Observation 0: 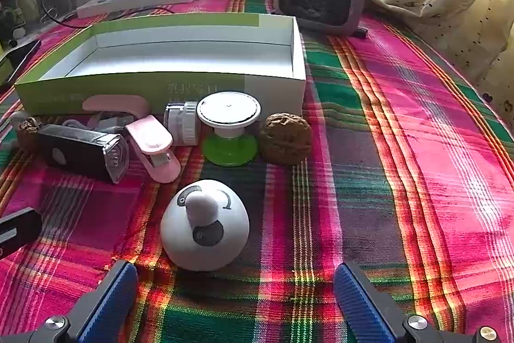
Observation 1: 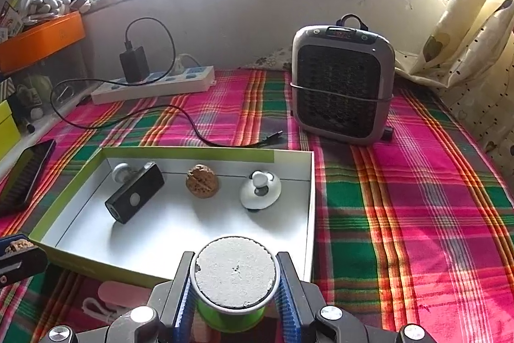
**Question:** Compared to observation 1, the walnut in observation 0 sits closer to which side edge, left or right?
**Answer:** right

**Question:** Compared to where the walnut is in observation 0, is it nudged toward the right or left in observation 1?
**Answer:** left

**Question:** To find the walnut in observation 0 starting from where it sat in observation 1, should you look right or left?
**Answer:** right

